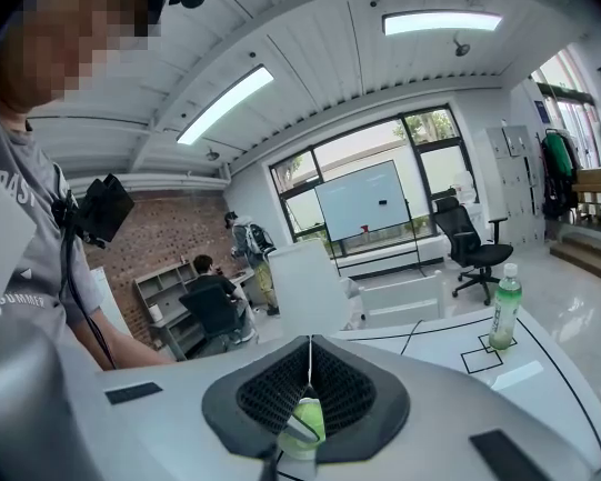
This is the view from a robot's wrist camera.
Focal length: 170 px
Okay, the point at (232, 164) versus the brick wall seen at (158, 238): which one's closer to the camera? the brick wall seen at (158, 238)
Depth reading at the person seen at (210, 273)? 1.89 meters
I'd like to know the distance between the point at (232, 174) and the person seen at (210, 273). 2.39 meters
